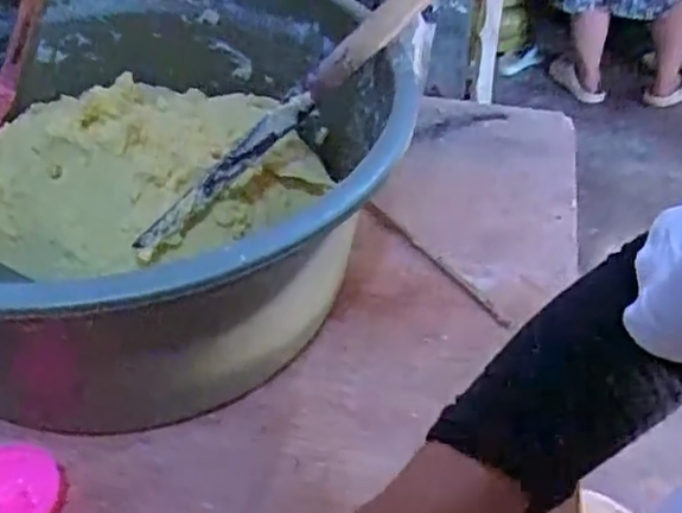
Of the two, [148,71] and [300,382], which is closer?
[300,382]

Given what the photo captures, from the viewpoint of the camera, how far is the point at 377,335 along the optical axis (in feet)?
1.833

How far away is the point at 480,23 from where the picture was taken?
1.352 meters

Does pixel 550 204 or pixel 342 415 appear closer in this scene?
pixel 342 415

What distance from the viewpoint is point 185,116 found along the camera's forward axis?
582 mm

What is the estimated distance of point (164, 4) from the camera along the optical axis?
63.5 centimetres

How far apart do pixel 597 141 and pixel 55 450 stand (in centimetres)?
176.8

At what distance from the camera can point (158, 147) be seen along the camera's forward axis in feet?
1.778

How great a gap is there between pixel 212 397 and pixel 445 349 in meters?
0.169

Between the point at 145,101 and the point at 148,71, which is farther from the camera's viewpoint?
the point at 148,71

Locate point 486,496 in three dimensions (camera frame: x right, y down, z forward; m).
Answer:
(0.068, 0.114, 0.375)

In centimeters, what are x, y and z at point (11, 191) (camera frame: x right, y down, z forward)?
(-24.9, -4.9, 55.8)

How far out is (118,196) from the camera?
0.533 m

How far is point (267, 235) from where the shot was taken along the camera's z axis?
15.04 inches

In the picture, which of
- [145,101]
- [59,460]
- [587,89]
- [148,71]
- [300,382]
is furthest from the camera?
[587,89]

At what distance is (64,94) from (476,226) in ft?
1.215

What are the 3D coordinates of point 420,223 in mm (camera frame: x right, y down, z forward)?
(64, -27, 633)

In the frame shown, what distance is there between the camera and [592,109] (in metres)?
2.071

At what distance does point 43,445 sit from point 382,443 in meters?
0.216

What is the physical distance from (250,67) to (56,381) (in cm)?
30.7

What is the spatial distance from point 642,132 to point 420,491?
1856mm

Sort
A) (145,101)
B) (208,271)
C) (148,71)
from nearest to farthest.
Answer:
(208,271)
(145,101)
(148,71)

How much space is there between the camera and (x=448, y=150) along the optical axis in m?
0.707
